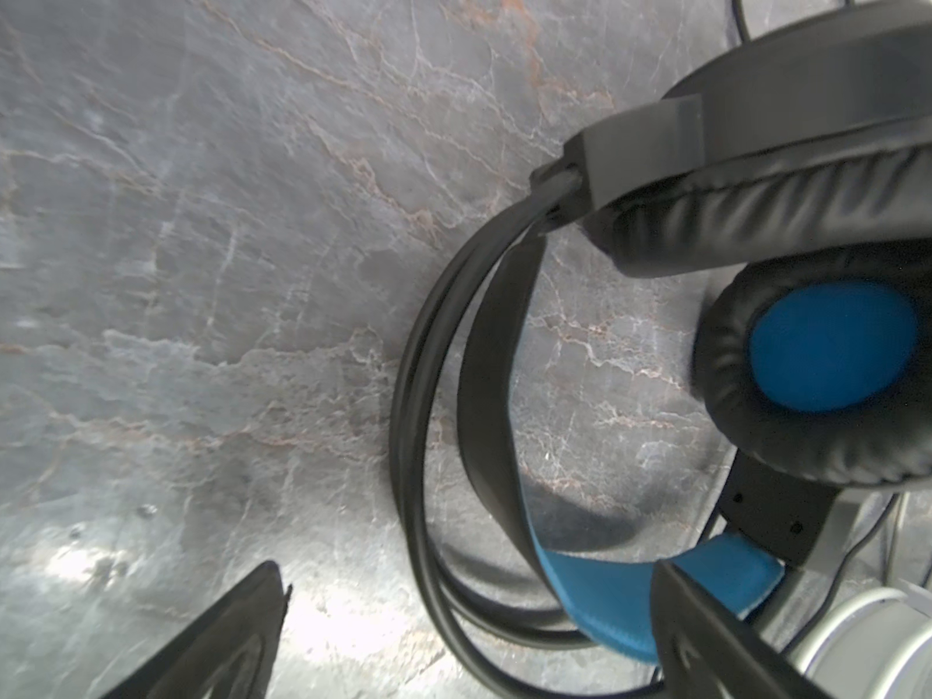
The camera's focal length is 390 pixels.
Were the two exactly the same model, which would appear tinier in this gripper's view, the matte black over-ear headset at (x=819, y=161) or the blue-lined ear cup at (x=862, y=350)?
The blue-lined ear cup.
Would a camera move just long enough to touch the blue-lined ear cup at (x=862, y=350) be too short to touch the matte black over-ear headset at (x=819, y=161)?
No.
